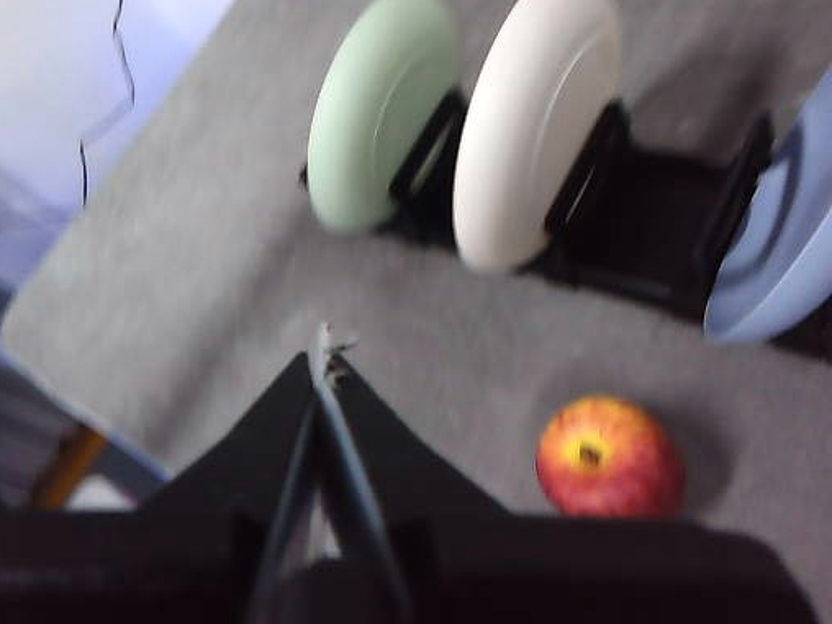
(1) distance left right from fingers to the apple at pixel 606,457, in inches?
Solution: right: 5.8
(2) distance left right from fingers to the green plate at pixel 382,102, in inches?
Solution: right: 1.7
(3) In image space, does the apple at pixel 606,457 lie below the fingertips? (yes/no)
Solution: Yes
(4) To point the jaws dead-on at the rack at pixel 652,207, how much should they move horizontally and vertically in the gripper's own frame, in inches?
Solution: right: 9.1 / down: 3.9
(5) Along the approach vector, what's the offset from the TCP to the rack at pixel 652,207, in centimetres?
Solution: 36.7
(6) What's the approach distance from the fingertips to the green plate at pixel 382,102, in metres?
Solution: 0.394
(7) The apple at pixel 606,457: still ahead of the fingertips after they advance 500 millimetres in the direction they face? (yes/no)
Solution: No
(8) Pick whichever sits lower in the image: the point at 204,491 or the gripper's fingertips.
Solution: The point at 204,491
